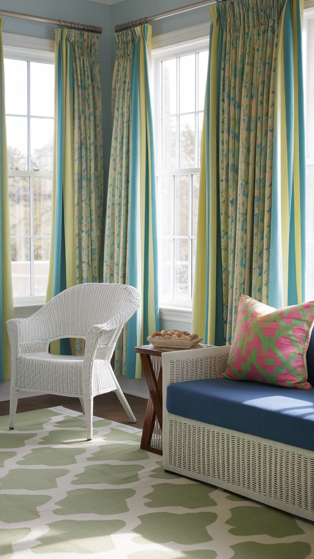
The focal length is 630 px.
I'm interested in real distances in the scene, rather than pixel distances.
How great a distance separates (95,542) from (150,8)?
399 cm

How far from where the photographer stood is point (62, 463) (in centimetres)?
332

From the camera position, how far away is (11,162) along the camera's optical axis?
5.00 metres

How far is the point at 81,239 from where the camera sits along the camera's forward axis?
5.13 metres

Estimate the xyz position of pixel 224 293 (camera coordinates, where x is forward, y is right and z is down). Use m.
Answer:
(4.15, 0.44, 0.09)

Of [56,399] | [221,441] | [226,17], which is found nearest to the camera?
[221,441]

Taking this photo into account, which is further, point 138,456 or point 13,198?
point 13,198

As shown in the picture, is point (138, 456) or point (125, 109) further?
point (125, 109)

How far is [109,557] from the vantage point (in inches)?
91.2

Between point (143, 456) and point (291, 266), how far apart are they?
1.39 meters

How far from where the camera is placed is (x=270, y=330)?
10.1 feet

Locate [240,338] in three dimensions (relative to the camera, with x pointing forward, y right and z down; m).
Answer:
(3.22, 0.42, 0.30)

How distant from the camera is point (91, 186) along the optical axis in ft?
16.9

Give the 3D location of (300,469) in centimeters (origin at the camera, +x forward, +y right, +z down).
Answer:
(258, 58, 77)

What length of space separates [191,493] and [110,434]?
1040 mm

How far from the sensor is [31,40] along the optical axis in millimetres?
4894

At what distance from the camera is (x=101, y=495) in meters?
2.89

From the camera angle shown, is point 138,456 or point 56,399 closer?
point 138,456

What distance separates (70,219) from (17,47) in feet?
4.49

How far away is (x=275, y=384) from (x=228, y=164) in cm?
161

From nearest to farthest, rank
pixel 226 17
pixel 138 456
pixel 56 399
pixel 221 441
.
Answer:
pixel 221 441 → pixel 138 456 → pixel 226 17 → pixel 56 399

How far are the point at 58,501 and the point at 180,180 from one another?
275 centimetres

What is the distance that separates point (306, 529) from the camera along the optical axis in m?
2.53
